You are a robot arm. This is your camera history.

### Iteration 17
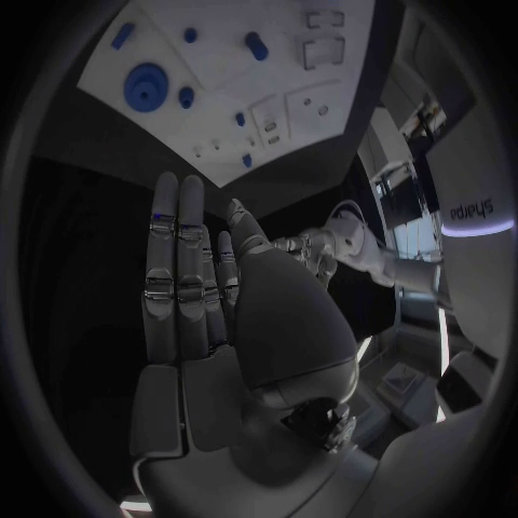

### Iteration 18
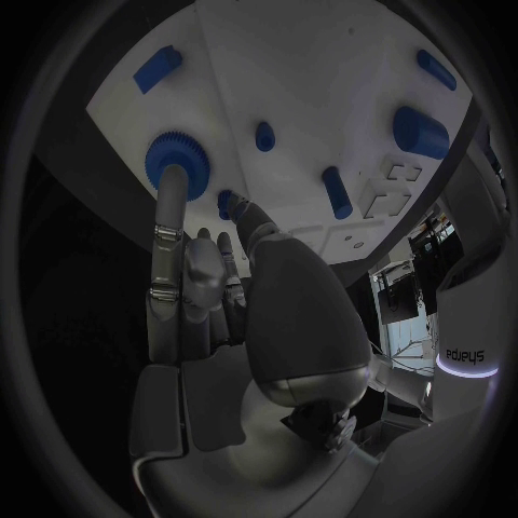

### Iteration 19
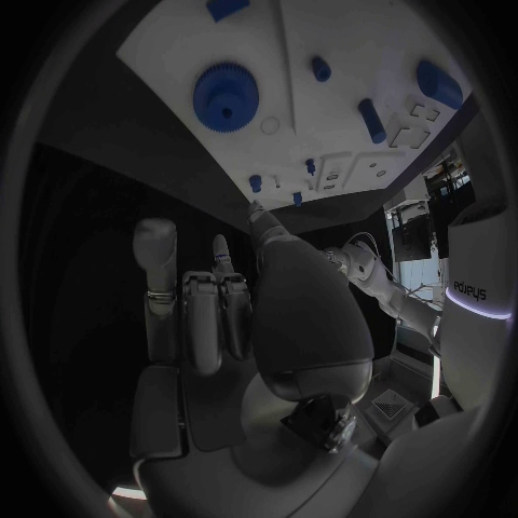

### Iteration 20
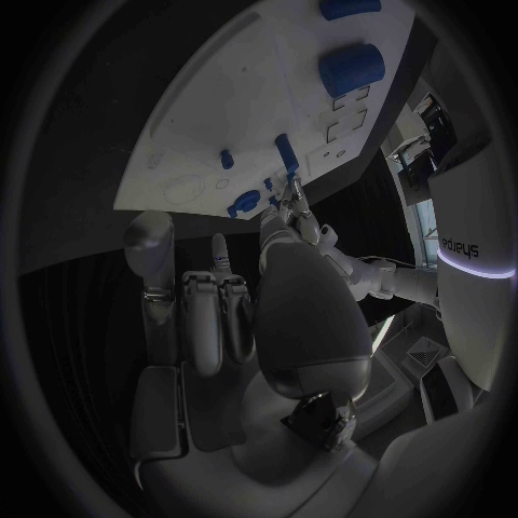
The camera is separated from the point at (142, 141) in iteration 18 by 8.8cm.
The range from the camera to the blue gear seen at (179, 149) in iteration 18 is 9.4cm.
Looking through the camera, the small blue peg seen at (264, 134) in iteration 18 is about 7.9cm away.
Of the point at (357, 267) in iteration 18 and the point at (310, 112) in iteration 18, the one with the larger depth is the point at (357, 267) in iteration 18.
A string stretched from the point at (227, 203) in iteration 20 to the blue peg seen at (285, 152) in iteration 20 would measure 17.5cm.
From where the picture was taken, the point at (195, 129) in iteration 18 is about 9.3cm away.
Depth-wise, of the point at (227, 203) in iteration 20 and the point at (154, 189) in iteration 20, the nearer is the point at (154, 189) in iteration 20.
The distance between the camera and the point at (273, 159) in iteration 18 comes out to 10.8cm.
